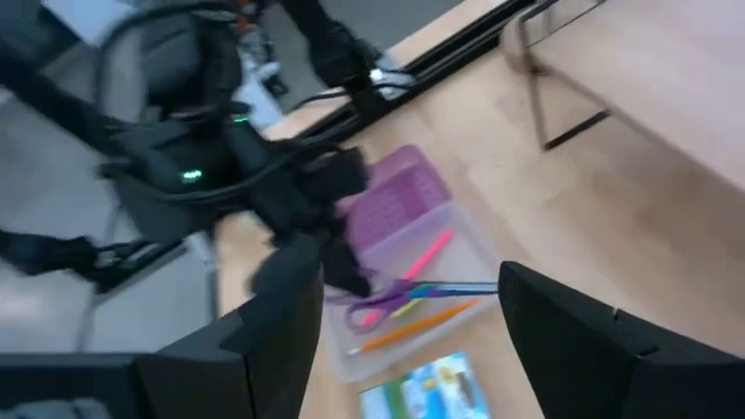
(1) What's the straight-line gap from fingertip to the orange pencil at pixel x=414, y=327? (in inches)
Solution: 13 in
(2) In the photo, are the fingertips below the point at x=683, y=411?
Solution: no
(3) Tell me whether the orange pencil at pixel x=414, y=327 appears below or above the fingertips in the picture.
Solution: below
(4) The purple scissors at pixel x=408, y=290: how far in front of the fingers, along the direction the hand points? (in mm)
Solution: 291 mm
